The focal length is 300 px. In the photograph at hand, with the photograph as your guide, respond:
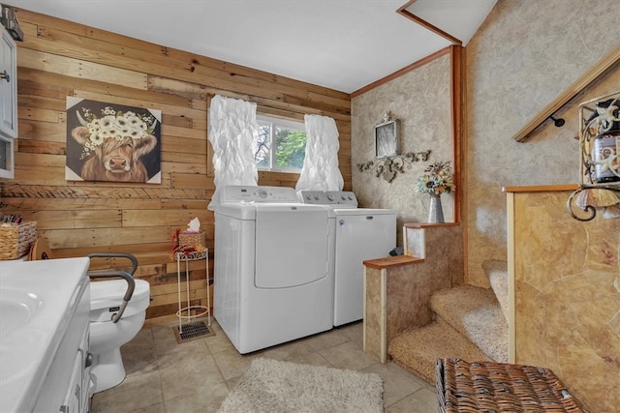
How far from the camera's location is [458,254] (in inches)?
95.0

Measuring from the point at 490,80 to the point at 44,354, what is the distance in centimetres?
286

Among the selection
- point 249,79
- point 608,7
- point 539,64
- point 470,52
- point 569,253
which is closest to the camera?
point 569,253

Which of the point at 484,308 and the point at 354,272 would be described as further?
the point at 354,272

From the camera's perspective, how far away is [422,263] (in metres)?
2.16

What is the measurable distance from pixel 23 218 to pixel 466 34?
3.62 metres

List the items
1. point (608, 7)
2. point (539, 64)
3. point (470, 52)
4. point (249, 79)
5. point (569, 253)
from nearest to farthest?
point (569, 253) → point (608, 7) → point (539, 64) → point (470, 52) → point (249, 79)

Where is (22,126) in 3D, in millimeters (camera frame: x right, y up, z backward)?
(-2005, 561, -2064)

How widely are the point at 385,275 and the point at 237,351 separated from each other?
1.16m

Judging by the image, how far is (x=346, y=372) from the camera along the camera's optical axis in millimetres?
1829

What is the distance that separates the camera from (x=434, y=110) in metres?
2.62

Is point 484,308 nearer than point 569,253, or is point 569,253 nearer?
point 569,253

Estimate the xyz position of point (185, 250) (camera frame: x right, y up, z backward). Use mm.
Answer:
(-977, -350, -2320)

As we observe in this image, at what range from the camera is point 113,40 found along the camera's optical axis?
7.70ft

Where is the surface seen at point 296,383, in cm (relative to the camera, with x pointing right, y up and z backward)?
(-8, -104, -173)

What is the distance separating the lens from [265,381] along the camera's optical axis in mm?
1740

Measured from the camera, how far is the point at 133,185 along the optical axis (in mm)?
2412

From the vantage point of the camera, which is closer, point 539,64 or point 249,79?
point 539,64

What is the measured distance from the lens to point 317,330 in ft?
7.57

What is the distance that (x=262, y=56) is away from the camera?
2.70 meters

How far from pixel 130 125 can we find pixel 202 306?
1662 millimetres

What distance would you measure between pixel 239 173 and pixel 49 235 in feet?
4.83

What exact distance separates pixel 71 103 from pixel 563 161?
3431mm
